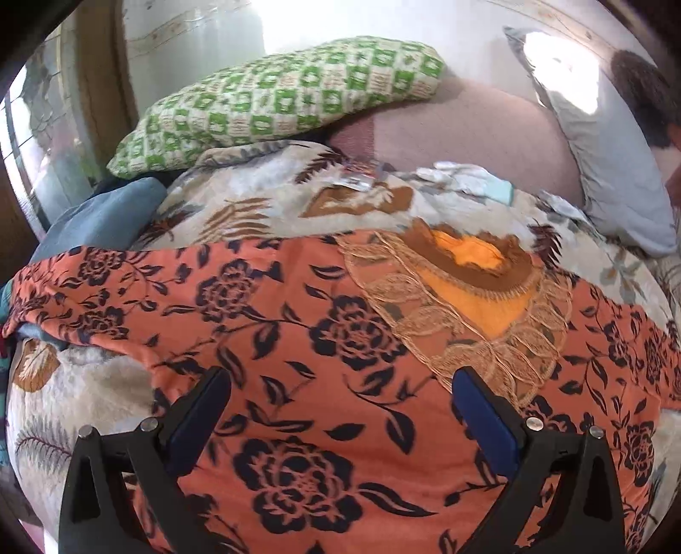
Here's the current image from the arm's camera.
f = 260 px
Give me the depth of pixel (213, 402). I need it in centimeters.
Roughly 8.8 centimeters.
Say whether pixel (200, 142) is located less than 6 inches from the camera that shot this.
No
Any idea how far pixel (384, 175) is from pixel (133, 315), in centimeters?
roughly 41.1 centimeters
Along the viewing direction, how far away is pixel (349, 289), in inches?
It's about 9.0 inches away.
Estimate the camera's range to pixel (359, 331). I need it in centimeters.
The camera is 20.5 centimeters from pixel (359, 331).
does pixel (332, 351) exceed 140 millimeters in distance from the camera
Yes
